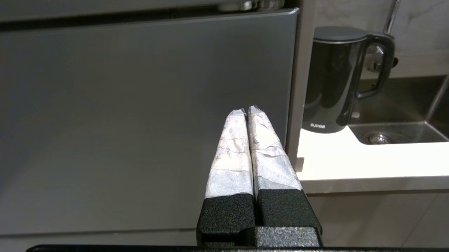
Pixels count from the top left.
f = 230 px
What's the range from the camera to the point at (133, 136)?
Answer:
Depth: 29.7 cm.
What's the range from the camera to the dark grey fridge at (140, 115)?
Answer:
Depth: 27.9 cm.
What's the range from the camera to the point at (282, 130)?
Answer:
Depth: 29.7 cm.
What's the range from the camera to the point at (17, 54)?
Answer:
Depth: 23.6 cm.
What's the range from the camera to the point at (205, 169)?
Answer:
Depth: 33.2 cm.
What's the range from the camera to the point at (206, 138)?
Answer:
Depth: 30.1 cm.
